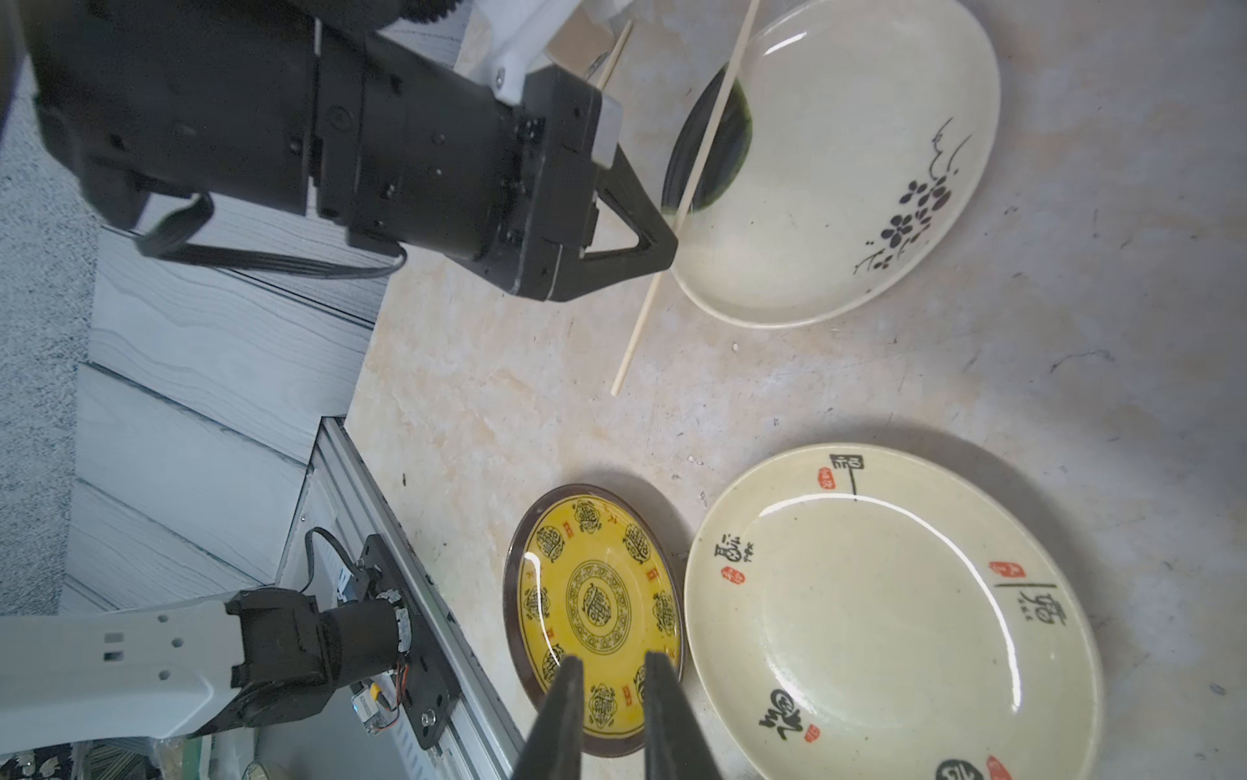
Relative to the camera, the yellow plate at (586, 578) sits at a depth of 11.5 inches.
